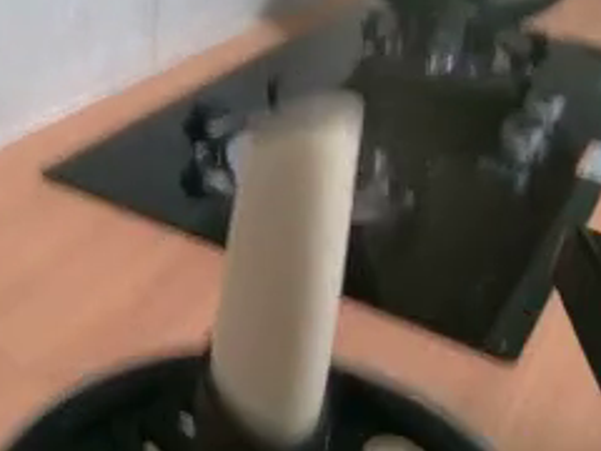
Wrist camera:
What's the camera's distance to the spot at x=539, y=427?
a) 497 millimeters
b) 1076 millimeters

a

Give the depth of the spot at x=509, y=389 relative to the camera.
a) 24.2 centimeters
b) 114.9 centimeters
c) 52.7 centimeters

c

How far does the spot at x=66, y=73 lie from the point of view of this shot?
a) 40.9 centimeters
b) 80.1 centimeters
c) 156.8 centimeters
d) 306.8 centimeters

b

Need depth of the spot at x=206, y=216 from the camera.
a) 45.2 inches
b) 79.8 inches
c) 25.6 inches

c

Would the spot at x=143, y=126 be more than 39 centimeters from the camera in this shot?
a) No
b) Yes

b

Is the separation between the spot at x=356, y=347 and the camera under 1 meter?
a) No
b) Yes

b

